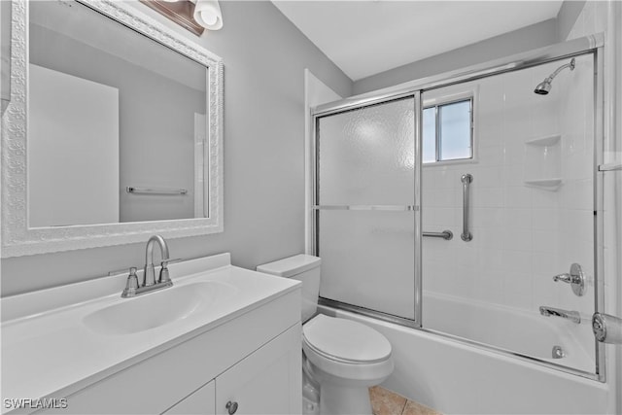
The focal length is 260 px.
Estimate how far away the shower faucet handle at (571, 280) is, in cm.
135.4
